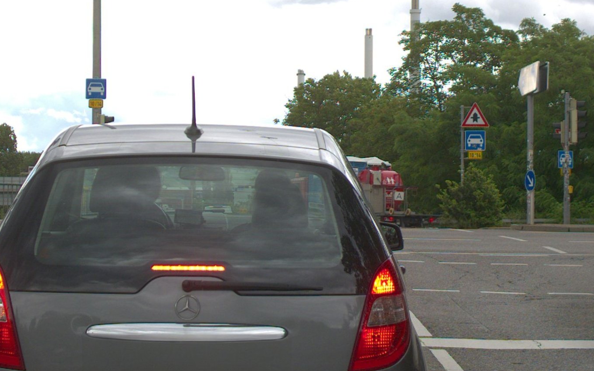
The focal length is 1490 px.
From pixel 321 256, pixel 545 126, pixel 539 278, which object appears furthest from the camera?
pixel 545 126

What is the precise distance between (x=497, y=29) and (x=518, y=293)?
61125mm

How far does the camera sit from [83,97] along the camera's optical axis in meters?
43.3

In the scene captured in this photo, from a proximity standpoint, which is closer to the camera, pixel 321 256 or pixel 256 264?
pixel 256 264

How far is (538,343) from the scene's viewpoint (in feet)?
38.5

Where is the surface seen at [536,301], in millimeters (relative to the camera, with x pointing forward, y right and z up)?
(15011, 2391, -1159)

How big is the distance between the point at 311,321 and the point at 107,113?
136 feet

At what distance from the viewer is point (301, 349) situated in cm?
509

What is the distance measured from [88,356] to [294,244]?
80 cm

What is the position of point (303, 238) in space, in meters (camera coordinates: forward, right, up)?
(5.16, 0.02, -0.18)

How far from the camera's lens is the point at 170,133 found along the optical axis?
6440 millimetres

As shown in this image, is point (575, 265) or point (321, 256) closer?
point (321, 256)

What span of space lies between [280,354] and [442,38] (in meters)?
69.2

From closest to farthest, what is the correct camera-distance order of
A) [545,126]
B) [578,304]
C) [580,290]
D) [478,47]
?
[578,304], [580,290], [545,126], [478,47]

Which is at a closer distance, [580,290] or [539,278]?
[580,290]

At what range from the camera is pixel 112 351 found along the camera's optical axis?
16.7 ft

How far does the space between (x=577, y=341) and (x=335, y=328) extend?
7.08 meters

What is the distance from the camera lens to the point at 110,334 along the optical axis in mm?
5059

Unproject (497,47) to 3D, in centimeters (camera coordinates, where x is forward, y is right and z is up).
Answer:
(7225, 968, 662)

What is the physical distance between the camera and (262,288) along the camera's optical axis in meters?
5.27

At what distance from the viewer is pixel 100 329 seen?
505cm

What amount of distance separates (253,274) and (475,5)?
7097 cm

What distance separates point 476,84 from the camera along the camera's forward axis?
61670 millimetres
